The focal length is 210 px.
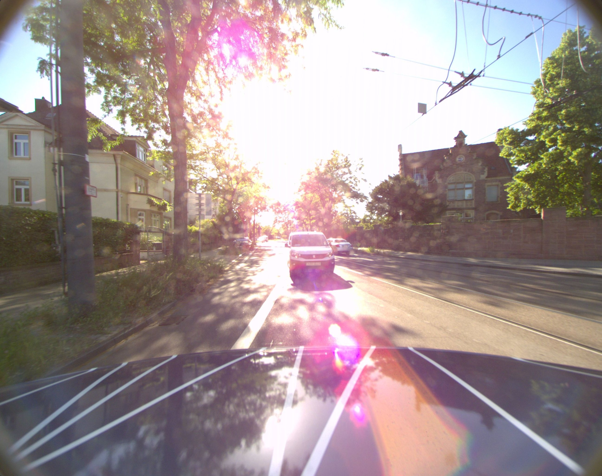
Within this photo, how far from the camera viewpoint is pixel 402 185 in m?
26.0

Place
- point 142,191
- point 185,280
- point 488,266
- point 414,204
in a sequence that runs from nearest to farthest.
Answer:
point 185,280 < point 488,266 < point 142,191 < point 414,204

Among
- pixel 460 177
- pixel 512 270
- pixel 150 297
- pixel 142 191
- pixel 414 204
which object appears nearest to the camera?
pixel 150 297

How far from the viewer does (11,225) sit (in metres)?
5.41

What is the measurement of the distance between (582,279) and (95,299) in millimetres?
14839

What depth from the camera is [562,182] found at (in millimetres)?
17172

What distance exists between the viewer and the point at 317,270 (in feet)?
26.5

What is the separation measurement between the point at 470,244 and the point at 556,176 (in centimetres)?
1113

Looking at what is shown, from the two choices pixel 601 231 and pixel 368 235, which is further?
pixel 368 235

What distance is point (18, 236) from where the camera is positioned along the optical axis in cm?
538

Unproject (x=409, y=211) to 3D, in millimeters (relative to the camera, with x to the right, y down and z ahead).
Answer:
(14203, -3843, 27970)

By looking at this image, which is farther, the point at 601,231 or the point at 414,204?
the point at 414,204

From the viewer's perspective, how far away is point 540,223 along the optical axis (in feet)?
37.1

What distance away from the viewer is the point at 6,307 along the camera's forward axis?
15.4 ft

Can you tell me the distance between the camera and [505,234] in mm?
12291

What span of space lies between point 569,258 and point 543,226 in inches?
72.0

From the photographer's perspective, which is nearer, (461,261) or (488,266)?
(488,266)

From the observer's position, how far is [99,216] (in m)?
16.4

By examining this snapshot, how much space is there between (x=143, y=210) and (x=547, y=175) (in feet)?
106

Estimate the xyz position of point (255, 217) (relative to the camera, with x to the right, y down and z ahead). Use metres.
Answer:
(-11.97, -5.82, 54.57)

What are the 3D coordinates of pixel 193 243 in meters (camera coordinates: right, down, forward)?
(-10.35, 0.35, 20.08)

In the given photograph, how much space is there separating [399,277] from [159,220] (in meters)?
21.6

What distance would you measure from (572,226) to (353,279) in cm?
1192
